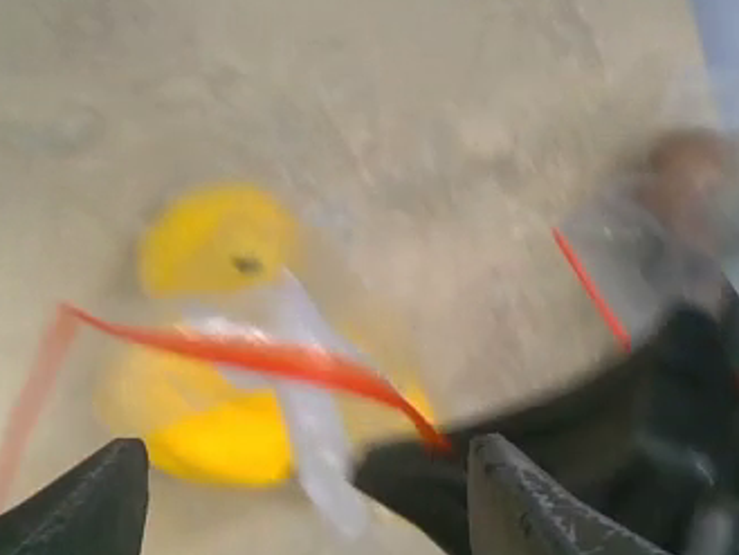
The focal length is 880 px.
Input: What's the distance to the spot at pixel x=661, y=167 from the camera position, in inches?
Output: 21.3 in.
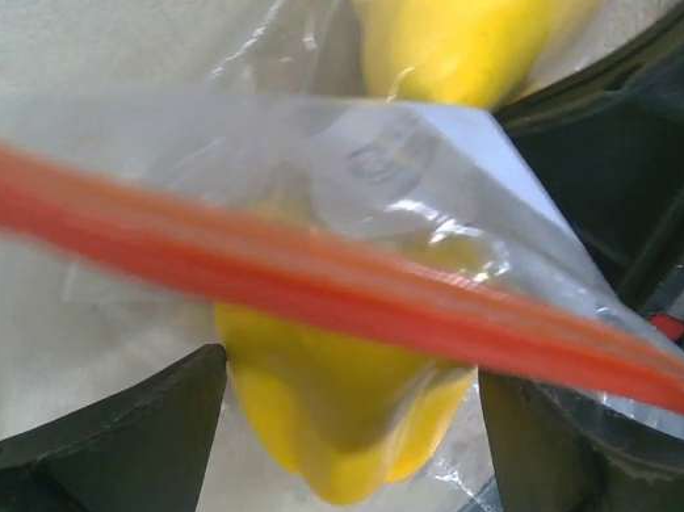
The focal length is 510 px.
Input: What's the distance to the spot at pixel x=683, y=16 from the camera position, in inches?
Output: 4.1 in.
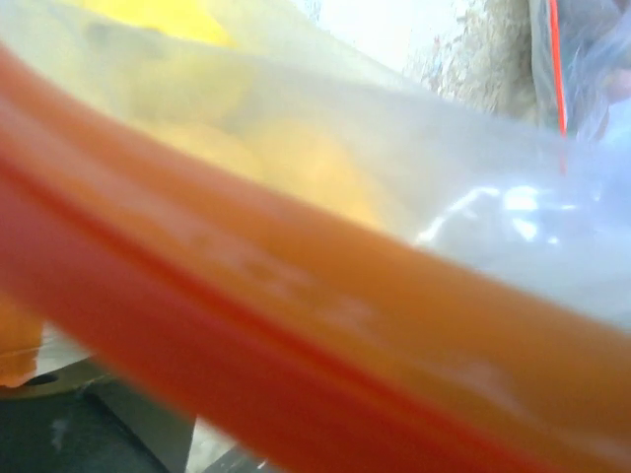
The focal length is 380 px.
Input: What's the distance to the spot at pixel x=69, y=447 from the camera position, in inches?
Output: 2.5 in.
